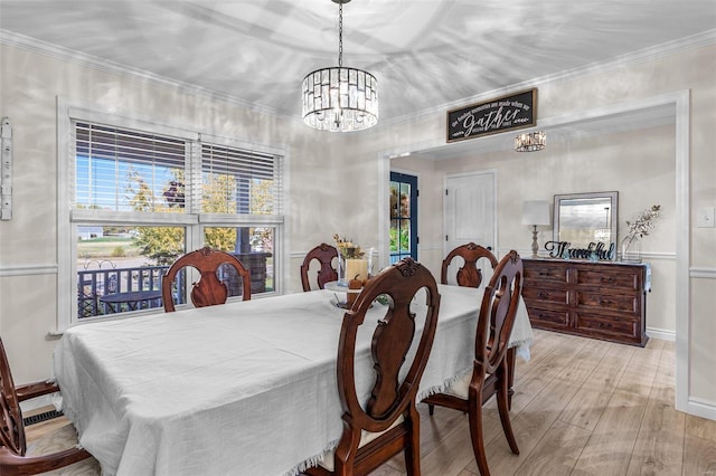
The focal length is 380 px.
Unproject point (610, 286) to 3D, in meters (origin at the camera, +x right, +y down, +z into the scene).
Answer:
(2.64, 0.51, 3.99)

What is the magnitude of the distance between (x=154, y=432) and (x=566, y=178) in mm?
5078

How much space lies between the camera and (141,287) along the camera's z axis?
10.2 ft

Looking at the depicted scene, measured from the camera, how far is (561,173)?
478cm

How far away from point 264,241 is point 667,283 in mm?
4277

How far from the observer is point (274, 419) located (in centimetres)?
105

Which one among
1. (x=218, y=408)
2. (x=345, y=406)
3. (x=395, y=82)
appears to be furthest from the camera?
(x=395, y=82)

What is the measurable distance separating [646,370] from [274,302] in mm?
3136

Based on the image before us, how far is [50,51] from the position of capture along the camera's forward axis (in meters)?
2.55

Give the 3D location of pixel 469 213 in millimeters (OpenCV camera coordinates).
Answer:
(1680, -363, 5746)

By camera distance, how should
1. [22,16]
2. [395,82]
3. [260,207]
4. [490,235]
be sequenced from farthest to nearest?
[490,235] → [260,207] → [395,82] → [22,16]

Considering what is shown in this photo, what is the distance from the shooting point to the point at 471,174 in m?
5.69

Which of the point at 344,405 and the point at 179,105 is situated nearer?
the point at 344,405

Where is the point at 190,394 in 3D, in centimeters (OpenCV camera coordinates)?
(-43, 40, 97)

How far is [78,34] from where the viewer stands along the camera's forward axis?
7.89ft

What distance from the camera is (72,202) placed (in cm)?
271

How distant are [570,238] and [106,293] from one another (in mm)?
4900

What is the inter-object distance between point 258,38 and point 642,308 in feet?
14.0

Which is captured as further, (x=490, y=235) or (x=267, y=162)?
(x=490, y=235)

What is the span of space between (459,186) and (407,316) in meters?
4.99

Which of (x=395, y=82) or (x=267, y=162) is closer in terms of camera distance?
(x=395, y=82)

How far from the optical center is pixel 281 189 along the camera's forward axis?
3951 mm

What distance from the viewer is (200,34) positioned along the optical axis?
7.86 feet
